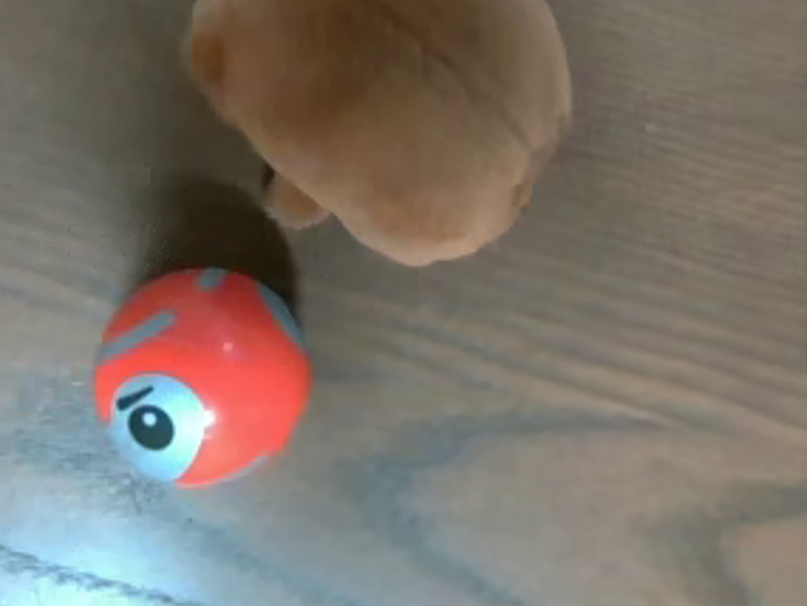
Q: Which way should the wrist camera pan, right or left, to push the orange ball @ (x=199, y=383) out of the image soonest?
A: right
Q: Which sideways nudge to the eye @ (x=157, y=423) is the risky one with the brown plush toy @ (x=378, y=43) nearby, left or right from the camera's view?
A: right
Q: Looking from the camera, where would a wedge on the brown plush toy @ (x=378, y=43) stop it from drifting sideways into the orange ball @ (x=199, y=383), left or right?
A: left
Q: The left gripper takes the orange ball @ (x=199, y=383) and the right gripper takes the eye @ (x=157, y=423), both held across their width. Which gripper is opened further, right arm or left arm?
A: left arm
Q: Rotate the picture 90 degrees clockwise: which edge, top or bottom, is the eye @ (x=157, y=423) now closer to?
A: top
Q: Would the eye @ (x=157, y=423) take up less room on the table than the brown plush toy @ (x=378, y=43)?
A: yes
